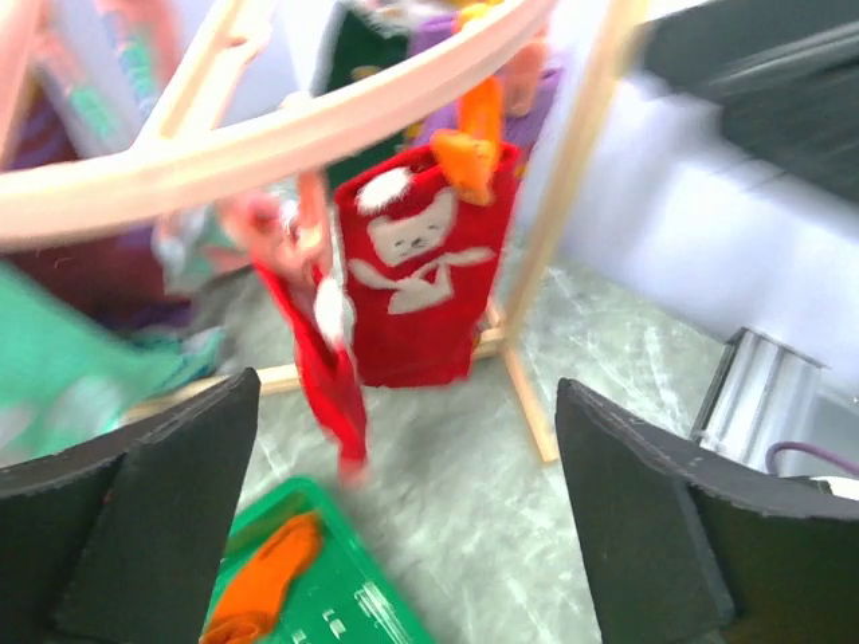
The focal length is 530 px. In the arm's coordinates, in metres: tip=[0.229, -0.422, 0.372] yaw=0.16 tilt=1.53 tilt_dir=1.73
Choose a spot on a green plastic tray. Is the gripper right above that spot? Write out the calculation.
Green plastic tray: at (344, 597)
Going straight down, the gripper lands at: (377, 594)
Error right in the picture ≈ -0.026 m
Error up in the picture ≈ 0.003 m
Picture right, in the arm's axes = (cos(yaw), sin(yaw)) = (cos(0.16), sin(0.16)) = (0.987, 0.159)
Picture up, in the arm's axes = (-sin(yaw), cos(yaw)) = (-0.159, 0.987)
Move = error right * picture right + error up * picture up = -0.026 * (0.987, 0.159) + 0.003 * (-0.159, 0.987) = (-0.026, -0.001) m
Target = tip + move = (0.229, -0.422) + (-0.026, -0.001) = (0.203, -0.423) m
Length of the move = sqrt((-0.026)^2 + (-0.001)^2) = 0.026 m
Lined up (within 0.02 m)? 0.026 >= 0.02, so no
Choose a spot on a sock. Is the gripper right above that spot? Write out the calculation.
Sock: at (246, 616)
Going straight down, the gripper lands at: (377, 594)
Error right in the picture ≈ -0.098 m
Error up in the picture ≈ -0.016 m
Picture right, in the arm's axes = (cos(yaw), sin(yaw)) = (cos(0.16), sin(0.16)) = (0.987, 0.159)
Picture up, in the arm's axes = (-sin(yaw), cos(yaw)) = (-0.159, 0.987)
Move = error right * picture right + error up * picture up = -0.098 * (0.987, 0.159) + (-0.016) * (-0.159, 0.987) = (-0.094, -0.031) m
Target = tip + move = (0.229, -0.422) + (-0.094, -0.031) = (0.135, -0.453) m
Length of the move = sqrt((-0.094)^2 + (-0.031)^2) = 0.099 m
Lined up (within 0.02 m)? 0.099 >= 0.02, so no
